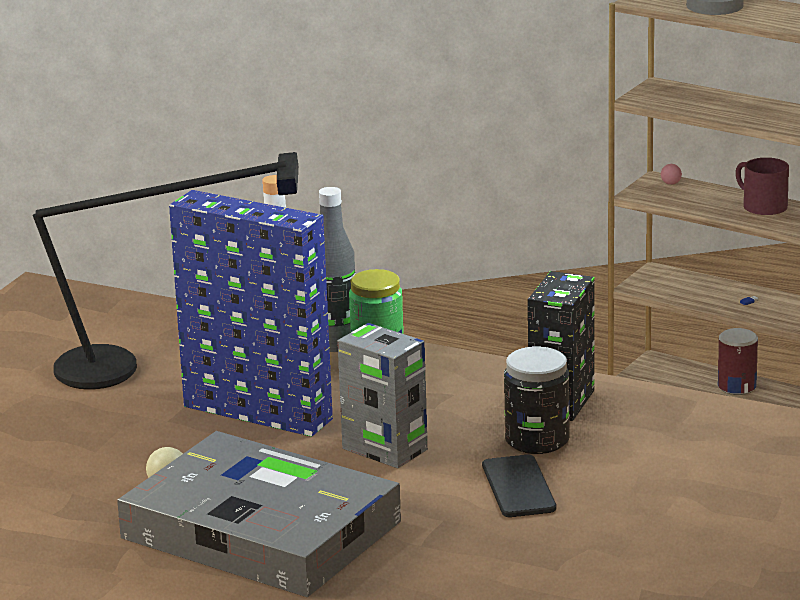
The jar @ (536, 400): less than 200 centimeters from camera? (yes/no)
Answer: No.
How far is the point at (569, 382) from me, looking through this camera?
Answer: Approx. 347 centimeters.
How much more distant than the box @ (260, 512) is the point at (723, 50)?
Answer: Approx. 277 centimeters.
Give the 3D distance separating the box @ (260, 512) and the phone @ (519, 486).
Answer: Approx. 35 centimeters.
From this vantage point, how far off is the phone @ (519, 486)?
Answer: Approx. 333 centimeters.
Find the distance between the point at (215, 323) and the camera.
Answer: Approx. 348 centimeters.
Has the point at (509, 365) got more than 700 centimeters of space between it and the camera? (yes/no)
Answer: No.
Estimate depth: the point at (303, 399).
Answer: Approx. 346 centimeters.
